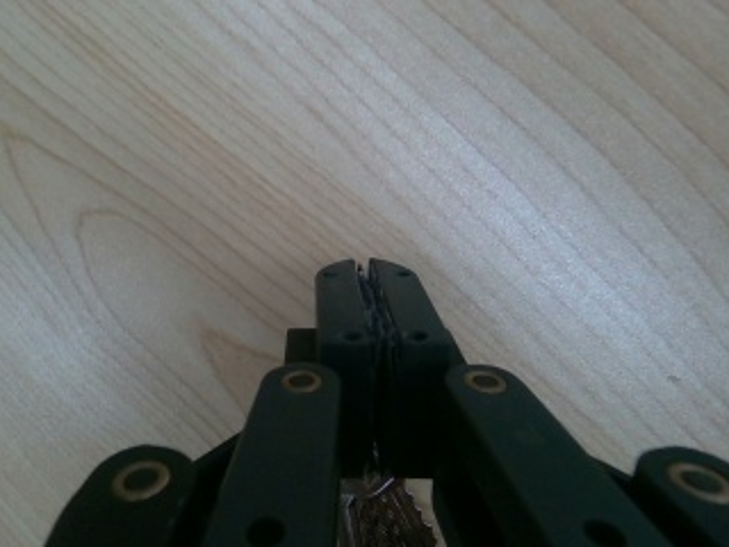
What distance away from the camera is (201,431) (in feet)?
0.383

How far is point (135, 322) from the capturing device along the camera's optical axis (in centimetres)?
11.6

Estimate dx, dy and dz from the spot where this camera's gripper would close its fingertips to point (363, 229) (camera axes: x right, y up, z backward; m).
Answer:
(0.001, 0.017, -0.003)

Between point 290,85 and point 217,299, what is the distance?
0.176 ft

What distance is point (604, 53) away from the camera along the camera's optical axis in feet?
0.380

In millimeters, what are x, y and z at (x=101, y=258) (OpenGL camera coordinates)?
(-65, 4, -116)

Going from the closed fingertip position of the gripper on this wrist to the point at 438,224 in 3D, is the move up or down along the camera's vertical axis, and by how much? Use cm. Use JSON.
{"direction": "up", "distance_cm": 1.8}

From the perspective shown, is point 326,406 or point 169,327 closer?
point 326,406

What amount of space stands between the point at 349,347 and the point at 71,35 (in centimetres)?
10.6

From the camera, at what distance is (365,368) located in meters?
0.079

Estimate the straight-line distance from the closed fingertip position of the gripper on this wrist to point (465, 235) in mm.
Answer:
29

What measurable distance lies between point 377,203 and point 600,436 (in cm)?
7.3

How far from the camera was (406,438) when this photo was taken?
0.081m

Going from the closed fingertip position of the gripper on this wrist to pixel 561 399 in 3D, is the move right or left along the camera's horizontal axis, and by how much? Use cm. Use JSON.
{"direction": "right", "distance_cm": 4.6}

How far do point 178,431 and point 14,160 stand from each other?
79mm

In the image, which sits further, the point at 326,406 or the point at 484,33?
the point at 484,33

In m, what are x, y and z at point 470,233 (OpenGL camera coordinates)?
(0.024, 0.009, -0.116)

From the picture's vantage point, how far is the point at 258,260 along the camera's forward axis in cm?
11.6

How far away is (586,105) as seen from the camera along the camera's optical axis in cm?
11.6

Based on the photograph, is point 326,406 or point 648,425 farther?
point 648,425

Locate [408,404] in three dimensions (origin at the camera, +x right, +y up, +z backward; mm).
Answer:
(7, -21, -79)

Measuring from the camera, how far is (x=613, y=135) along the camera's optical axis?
0.381ft

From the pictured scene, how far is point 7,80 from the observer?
11.6 centimetres

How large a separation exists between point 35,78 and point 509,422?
13.1 cm

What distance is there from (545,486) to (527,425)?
0.037 feet
